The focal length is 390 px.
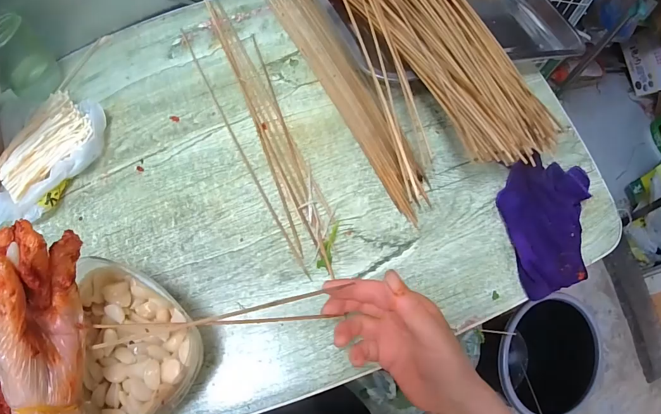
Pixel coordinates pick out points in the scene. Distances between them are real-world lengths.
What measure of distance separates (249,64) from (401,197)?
24.9 centimetres

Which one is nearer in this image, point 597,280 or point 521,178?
point 521,178

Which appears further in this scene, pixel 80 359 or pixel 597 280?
pixel 597 280

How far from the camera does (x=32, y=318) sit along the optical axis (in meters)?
0.219

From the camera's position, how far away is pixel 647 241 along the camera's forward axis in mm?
1191

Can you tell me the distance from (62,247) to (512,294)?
16.46 inches

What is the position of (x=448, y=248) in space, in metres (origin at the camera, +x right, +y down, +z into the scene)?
(0.121, 0.041, 0.387)

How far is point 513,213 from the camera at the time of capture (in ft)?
1.298

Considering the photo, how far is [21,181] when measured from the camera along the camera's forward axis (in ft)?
1.147

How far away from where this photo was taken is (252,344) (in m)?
0.342

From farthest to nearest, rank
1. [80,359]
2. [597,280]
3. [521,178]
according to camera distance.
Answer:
1. [597,280]
2. [521,178]
3. [80,359]

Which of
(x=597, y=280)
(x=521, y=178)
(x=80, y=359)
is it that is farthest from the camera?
(x=597, y=280)

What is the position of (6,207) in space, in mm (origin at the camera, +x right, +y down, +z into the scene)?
(-385, -13, 348)

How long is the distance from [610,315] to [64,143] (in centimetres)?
133.7

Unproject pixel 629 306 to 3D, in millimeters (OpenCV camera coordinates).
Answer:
(952, 280, 940)

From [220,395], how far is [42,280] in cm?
19.2

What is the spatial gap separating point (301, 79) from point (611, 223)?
439 millimetres

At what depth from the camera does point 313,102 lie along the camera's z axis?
44.5 cm

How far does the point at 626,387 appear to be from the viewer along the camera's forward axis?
86.9cm

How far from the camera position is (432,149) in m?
0.431

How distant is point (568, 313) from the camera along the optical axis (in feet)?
2.572

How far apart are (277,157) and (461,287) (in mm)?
234
